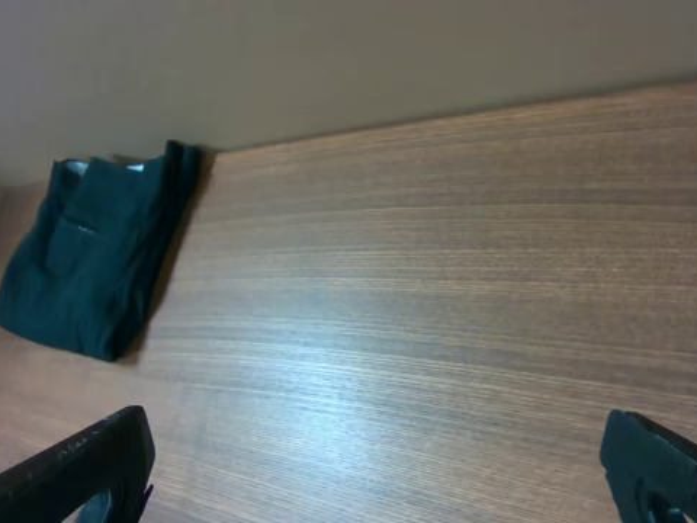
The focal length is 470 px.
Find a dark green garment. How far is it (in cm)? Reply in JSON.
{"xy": [87, 260], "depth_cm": 55.7}
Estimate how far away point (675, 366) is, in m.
0.29
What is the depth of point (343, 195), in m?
0.47
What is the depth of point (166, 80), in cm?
47.2
